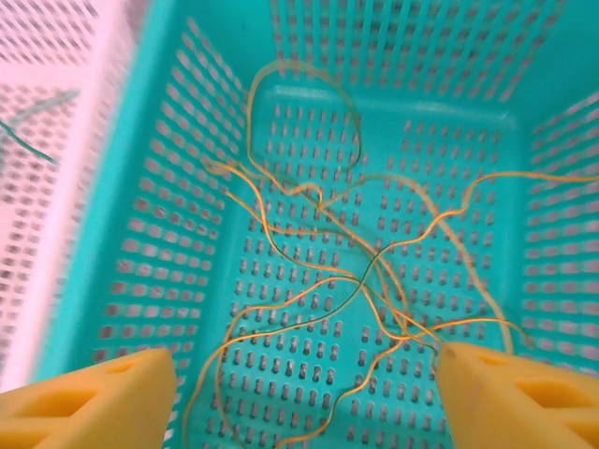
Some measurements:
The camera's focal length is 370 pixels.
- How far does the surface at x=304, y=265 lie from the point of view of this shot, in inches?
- 10 inches
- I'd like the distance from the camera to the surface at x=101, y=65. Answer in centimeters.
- 18 centimeters
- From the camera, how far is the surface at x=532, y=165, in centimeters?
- 24 centimeters
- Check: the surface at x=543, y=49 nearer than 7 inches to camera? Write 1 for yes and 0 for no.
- 0
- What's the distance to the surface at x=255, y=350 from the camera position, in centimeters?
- 24 centimeters
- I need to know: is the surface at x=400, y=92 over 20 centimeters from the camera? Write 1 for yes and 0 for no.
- 1
